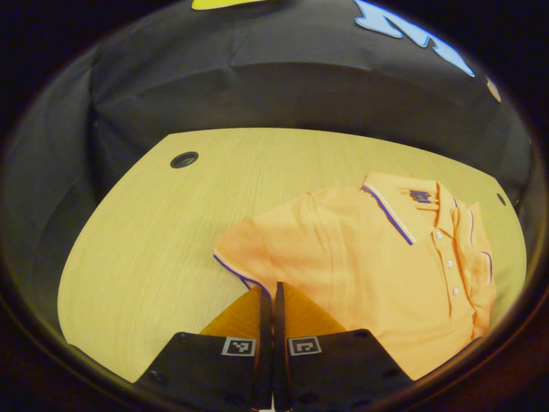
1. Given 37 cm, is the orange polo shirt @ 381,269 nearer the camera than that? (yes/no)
Yes
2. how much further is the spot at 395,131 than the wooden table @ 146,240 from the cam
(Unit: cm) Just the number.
17.2
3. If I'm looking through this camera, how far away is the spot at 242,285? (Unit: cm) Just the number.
15.7
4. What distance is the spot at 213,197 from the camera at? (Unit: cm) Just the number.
25.0
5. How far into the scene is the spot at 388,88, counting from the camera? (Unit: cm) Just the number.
28.6
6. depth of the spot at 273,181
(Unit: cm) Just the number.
27.4
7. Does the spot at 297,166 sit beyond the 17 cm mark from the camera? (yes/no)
Yes
